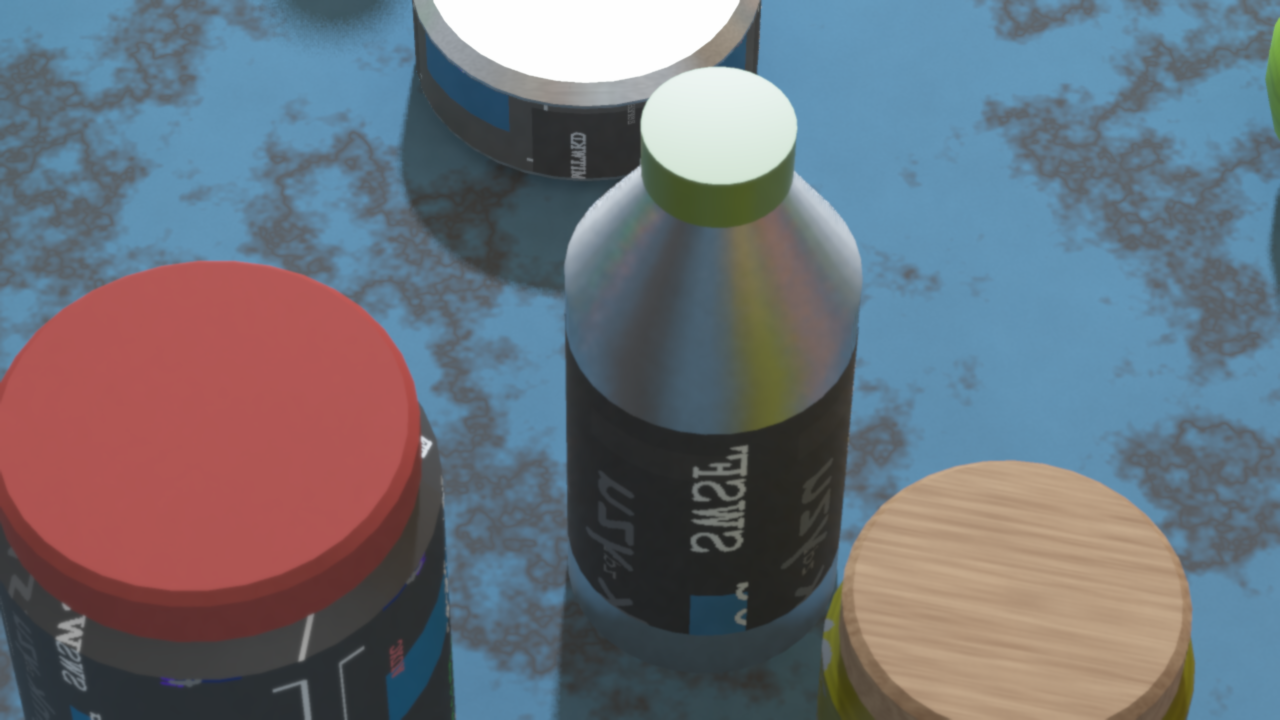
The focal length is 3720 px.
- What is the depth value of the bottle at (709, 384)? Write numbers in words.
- seven hundred thirty-three millimetres
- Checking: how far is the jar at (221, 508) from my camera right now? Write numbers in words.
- six hundred fifty-four millimetres
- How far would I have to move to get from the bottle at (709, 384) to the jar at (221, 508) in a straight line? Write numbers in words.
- one hundred nineteen millimetres
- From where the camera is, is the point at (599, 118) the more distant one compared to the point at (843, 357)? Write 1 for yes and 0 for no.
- 1
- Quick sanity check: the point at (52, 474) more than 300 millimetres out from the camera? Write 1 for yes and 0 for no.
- 1
